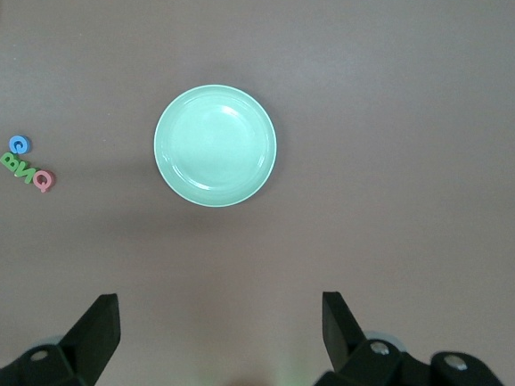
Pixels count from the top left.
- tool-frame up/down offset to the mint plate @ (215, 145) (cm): 6 up
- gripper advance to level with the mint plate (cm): 43
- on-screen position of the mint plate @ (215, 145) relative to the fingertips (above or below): above
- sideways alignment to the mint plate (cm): 3 left
